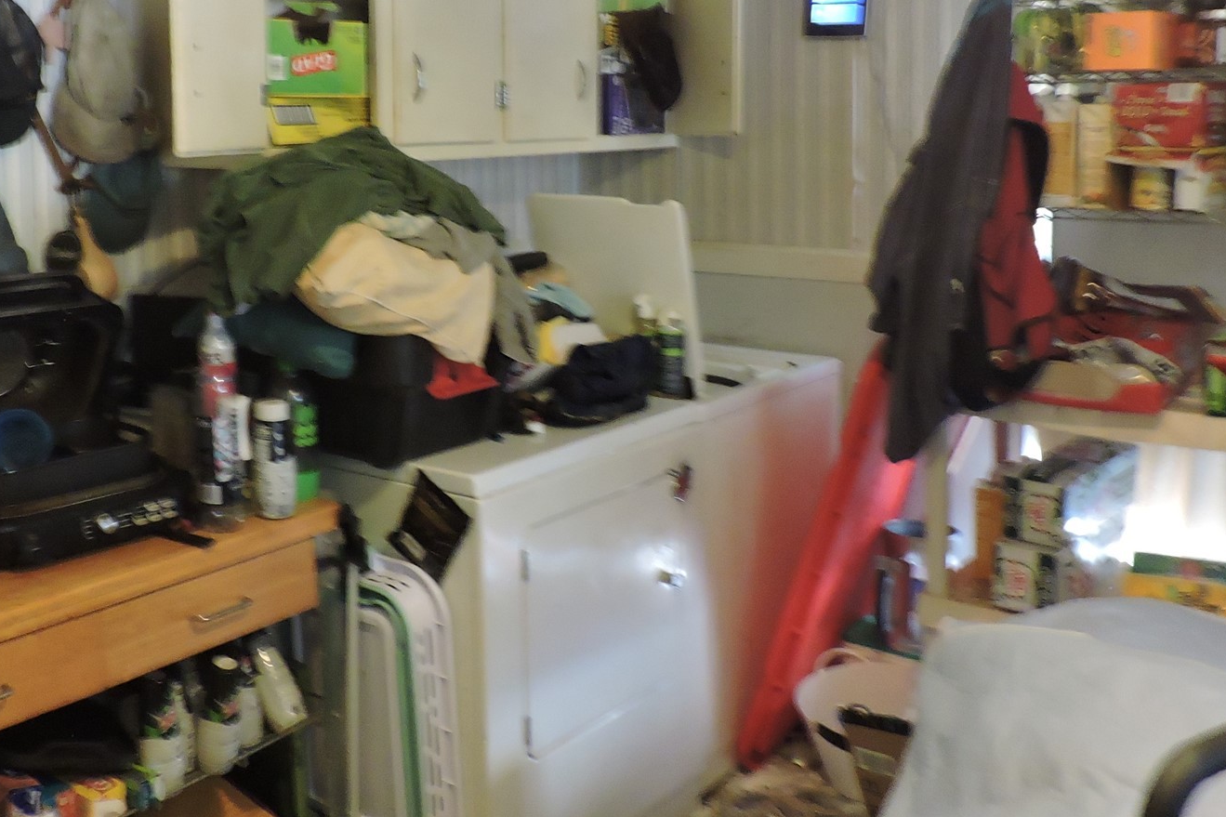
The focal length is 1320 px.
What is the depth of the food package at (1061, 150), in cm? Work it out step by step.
Opposite edges: (1060, 94), (1058, 207)
Physical size ≈ 23.1 cm
Size in the image = sqrt((1060 - 1058)^2 + (207 - 94)^2) = 113 px
Depth = focal length * physical size / size in the image = 1320 * 23.1 / 113 = 269.8 cm
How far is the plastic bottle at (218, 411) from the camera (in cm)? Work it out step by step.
Opposite edges: (214, 312), (222, 530)
Physical size ≈ 35.7 cm
Size in the image = sqrt((222 - 214)^2 + (530 - 312)^2) = 218 px
Depth = focal length * physical size / size in the image = 1320 * 35.7 / 218 = 216.2 cm
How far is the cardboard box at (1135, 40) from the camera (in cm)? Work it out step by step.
Opposite edges: (1084, 41), (1174, 39)
Physical size ≈ 18.4 cm
Size in the image = sqrt((1174 - 1084)^2 + (41 - 39)^2) = 90 px
Depth = focal length * physical size / size in the image = 1320 * 18.4 / 90 = 269.9 cm
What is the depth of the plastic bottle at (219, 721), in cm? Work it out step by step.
Opposite edges: (219, 654), (219, 774)
Physical size ≈ 19.7 cm
Size in the image = 774 - 654 = 120 px
Depth = focal length * physical size / size in the image = 1320 * 19.7 / 120 = 216.7 cm
